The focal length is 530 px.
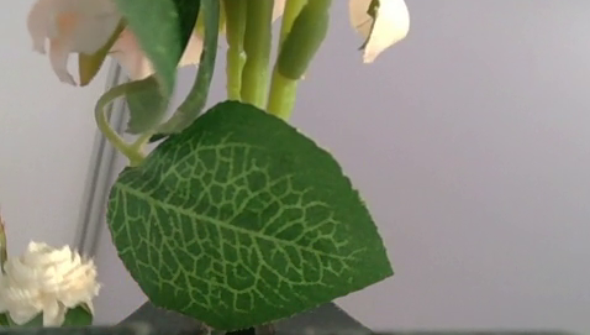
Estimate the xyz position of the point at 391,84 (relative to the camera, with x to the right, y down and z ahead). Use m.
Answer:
(0.124, -0.107, 0.701)

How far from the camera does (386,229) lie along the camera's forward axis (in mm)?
725

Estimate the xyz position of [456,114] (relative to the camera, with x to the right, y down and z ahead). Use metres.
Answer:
(0.199, -0.066, 0.681)

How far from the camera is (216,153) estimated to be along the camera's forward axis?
84 millimetres

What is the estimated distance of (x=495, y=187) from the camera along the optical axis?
26.41 inches

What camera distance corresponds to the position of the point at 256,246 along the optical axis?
0.08 m

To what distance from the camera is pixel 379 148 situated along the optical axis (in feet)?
2.35

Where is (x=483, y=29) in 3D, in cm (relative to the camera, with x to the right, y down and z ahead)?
(22.7, -16.8, 66.5)

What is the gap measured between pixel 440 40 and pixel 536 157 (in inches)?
7.18

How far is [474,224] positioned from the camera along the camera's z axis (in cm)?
68.3

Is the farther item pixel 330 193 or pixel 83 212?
pixel 83 212

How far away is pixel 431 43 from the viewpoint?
0.68 meters

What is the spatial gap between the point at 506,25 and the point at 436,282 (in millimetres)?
332

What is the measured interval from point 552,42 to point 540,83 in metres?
0.05

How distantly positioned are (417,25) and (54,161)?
531mm

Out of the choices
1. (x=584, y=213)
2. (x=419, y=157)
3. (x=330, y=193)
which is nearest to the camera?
(x=330, y=193)

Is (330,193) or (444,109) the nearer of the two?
(330,193)

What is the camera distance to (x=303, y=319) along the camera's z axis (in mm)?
81

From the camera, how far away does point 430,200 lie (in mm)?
702

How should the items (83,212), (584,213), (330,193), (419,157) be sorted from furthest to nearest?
(83,212), (419,157), (584,213), (330,193)

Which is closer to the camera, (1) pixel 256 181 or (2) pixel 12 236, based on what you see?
(1) pixel 256 181

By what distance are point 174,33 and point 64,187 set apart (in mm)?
774
